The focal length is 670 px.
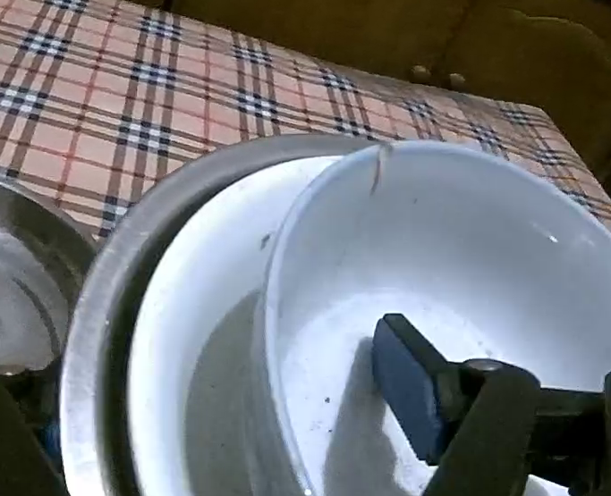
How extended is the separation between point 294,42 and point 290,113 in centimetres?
27.8

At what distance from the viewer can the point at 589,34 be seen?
34.09 inches

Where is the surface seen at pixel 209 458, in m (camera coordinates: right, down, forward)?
(-0.015, 0.035, 0.106)

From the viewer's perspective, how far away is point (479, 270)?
0.543 ft

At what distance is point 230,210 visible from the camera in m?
0.130

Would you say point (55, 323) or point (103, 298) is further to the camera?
point (55, 323)

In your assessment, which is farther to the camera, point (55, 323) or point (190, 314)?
point (55, 323)

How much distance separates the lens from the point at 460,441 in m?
0.082

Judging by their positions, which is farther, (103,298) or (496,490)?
(103,298)

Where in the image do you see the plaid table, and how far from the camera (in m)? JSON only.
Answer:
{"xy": [39, 102], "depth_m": 0.454}

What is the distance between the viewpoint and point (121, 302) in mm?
111

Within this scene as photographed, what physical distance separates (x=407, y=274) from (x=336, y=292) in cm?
2.1

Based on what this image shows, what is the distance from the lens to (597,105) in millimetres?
946

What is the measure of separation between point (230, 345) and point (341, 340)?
35mm

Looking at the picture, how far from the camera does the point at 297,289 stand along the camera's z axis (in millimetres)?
139

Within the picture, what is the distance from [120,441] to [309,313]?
5.8cm

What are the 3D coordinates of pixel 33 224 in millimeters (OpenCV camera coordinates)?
(-144, -11, 334)

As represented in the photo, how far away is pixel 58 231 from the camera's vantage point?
334mm
